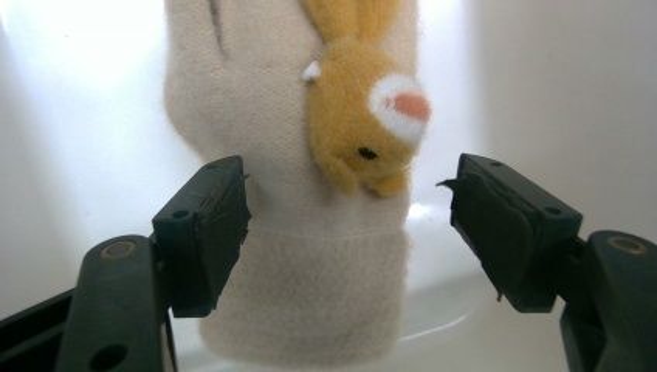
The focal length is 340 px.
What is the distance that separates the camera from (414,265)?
164 mm

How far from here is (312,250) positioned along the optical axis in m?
0.128

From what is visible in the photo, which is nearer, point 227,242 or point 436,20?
point 227,242

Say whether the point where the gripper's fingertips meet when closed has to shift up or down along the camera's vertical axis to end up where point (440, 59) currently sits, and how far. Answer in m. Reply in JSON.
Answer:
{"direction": "up", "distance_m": 0.052}

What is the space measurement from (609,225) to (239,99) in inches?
7.97

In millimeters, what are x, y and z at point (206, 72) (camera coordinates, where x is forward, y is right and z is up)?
(119, -43, 40)

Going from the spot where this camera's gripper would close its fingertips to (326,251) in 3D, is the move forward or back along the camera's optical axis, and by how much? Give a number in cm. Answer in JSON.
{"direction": "forward", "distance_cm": 2.1}

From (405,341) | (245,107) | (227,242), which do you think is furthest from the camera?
(405,341)

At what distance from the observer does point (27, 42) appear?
0.400 ft

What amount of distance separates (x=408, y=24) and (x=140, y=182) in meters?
0.130

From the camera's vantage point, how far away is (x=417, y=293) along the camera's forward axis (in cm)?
16.7

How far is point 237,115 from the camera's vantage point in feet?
0.394

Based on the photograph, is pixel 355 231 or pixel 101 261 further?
pixel 355 231

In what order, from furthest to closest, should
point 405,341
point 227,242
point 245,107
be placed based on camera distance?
point 405,341
point 245,107
point 227,242

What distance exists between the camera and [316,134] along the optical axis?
116 mm

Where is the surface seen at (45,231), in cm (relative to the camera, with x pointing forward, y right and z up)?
(13.3, -11.3, -1.8)

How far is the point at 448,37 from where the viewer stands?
0.492 feet

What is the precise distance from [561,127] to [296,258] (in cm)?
14.7

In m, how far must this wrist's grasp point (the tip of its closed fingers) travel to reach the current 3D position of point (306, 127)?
0.024

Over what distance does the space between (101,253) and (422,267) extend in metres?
0.137

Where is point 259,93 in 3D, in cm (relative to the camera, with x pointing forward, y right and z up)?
(11.9, -2.4, 3.3)

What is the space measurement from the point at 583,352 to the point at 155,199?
14.4 centimetres

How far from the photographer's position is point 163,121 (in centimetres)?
13.5

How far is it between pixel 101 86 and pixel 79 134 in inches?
0.81

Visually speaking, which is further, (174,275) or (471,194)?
(471,194)

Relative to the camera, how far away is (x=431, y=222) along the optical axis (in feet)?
0.532

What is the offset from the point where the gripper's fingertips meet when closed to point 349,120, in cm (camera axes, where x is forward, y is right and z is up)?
(0.7, 0.2, 1.8)
